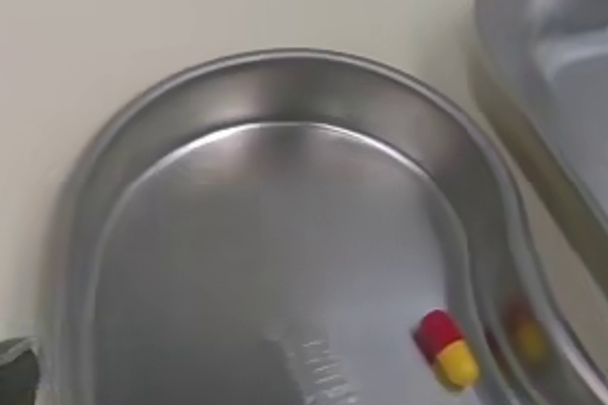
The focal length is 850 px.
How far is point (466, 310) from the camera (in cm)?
21.0
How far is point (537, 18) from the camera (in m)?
0.26
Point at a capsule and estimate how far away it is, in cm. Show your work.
Position in the image: (444, 345)
Edges: (425, 317), (470, 384)
Size in the image = sqrt((470 - 425)^2 + (384 - 317)^2) = 81 px
Real size: about 1.9 cm
Depth = focal length * real size / size in the image = 850 * 1.9 / 81 = 19.9 cm
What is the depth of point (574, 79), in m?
0.27
